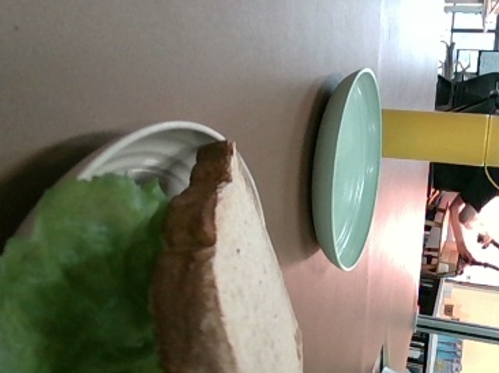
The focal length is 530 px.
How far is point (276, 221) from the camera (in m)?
0.40
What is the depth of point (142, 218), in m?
0.15
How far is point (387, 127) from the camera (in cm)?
67.2
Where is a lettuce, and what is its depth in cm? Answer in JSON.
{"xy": [62, 320], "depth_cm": 13.9}
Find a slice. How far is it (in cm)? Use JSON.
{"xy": [229, 336], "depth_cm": 11.7}
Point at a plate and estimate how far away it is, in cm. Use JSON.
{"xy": [346, 161], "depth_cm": 56.7}
